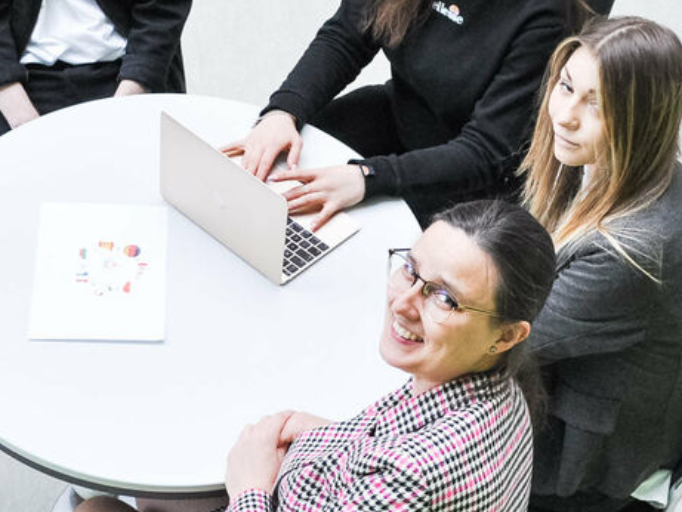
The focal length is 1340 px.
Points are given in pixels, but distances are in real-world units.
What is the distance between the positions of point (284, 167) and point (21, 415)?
754mm

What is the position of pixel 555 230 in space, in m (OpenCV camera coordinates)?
(0.34, -0.04, 2.23)

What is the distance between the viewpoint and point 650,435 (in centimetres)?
212

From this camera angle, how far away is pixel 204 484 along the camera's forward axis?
1886mm

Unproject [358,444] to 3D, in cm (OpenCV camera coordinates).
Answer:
(2, 23, 167)

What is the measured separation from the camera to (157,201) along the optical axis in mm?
2319

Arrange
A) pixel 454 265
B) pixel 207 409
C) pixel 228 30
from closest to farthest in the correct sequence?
pixel 454 265 < pixel 207 409 < pixel 228 30

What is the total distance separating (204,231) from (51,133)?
1.30 ft

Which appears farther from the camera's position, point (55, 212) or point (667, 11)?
point (667, 11)

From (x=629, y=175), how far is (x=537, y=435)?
42cm

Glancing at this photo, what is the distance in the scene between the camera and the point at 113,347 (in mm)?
2057

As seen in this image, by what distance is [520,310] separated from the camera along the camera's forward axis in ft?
5.26

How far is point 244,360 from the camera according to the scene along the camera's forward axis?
2056mm

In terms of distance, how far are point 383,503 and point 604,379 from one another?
0.65 meters

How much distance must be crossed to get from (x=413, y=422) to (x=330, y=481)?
140 millimetres

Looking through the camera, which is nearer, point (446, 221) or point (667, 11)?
point (446, 221)

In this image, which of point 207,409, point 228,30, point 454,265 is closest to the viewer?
point 454,265

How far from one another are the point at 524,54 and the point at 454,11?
0.17 metres

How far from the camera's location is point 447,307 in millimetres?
1594

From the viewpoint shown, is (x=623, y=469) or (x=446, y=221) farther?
(x=623, y=469)

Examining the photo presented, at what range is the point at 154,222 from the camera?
2.27m

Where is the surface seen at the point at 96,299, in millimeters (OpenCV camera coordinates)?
(-391, 70, 2121)

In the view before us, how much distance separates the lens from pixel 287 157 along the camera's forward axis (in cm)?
248
